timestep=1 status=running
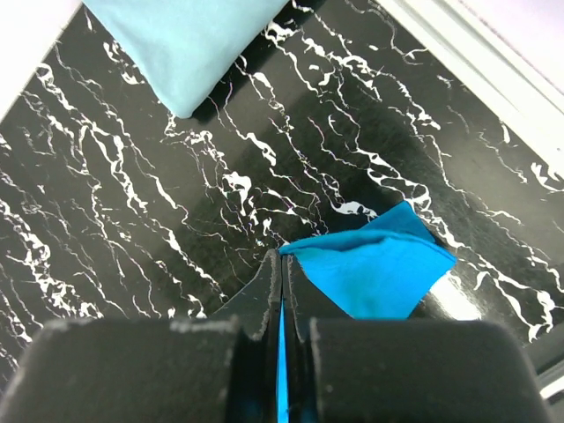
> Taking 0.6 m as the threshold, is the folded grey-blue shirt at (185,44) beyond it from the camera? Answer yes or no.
no
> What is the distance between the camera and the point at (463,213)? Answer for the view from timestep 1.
~0.368 m
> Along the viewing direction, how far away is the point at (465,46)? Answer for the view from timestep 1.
~0.357 m
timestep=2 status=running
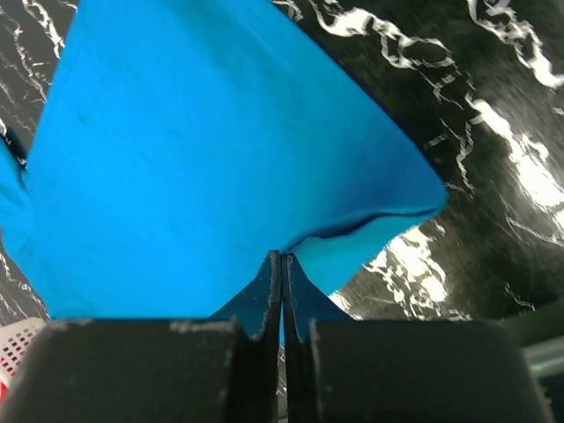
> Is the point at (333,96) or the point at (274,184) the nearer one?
the point at (333,96)
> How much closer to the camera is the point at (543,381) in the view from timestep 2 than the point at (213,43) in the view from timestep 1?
0.130 m
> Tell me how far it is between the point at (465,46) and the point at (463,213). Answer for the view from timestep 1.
~0.176 m
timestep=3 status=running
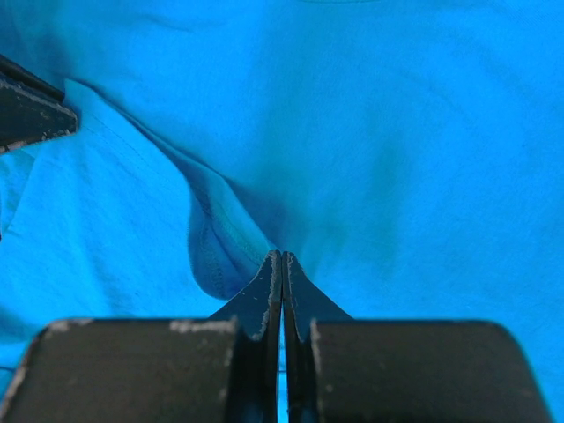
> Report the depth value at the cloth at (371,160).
~0.166 m
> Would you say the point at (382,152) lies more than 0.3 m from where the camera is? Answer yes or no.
no
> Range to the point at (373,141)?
~0.164 m
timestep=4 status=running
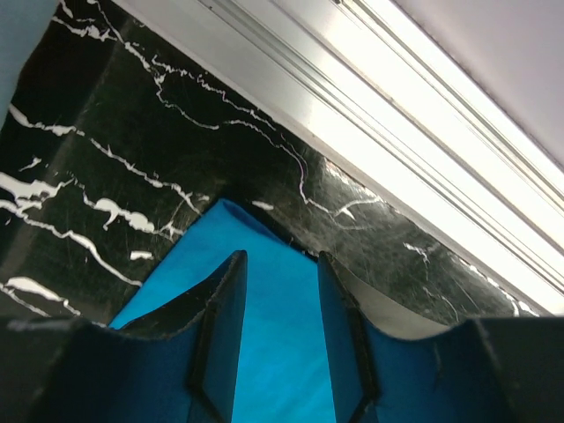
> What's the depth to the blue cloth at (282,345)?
~0.205 m
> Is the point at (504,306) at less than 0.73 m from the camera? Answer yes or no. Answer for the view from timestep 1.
yes
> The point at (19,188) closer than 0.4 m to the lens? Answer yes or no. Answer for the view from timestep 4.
yes
